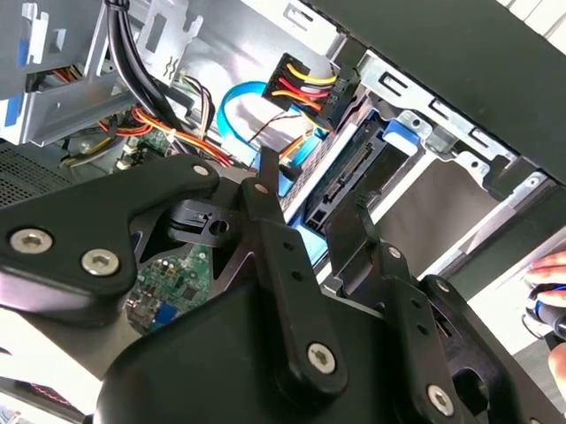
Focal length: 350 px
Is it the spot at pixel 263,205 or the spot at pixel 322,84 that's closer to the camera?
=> spot at pixel 263,205
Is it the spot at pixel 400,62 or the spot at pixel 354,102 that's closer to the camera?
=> spot at pixel 400,62
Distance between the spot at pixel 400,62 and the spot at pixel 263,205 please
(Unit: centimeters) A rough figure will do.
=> 8
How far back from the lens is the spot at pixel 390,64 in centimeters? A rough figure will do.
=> 14
